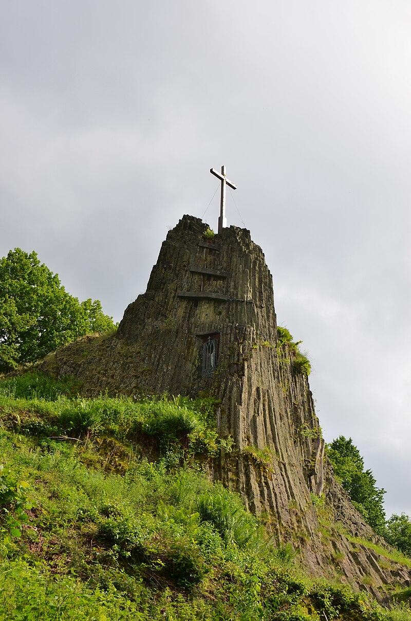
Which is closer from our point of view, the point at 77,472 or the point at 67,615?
the point at 67,615

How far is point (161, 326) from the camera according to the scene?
71.1 feet

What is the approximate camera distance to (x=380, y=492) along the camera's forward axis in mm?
37719

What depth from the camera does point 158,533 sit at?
29.2 feet

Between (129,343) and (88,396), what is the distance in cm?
342

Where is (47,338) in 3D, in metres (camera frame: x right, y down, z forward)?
(-9.06, 1.61, 26.56)

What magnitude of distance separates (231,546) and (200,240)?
1698 cm

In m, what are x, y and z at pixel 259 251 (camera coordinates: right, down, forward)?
(2.90, -3.18, 25.05)

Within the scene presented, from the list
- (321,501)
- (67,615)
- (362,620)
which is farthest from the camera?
(321,501)

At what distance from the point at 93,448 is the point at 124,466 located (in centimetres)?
105

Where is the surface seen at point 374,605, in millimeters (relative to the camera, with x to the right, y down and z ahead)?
(3918, 6853, 10750)

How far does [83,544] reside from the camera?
7906 mm

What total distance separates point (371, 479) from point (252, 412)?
26.6m

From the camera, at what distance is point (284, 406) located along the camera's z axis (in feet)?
64.2

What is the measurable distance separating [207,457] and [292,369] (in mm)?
9708

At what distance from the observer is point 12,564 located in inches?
245

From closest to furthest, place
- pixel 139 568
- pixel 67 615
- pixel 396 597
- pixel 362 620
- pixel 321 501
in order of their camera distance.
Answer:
pixel 67 615, pixel 139 568, pixel 362 620, pixel 396 597, pixel 321 501

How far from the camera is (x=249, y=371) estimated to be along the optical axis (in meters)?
18.0

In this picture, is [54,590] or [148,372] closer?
[54,590]

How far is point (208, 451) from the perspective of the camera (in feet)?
48.2

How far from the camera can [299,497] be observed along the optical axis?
15805mm

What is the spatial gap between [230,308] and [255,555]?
1226 cm

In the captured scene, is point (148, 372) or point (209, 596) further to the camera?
point (148, 372)
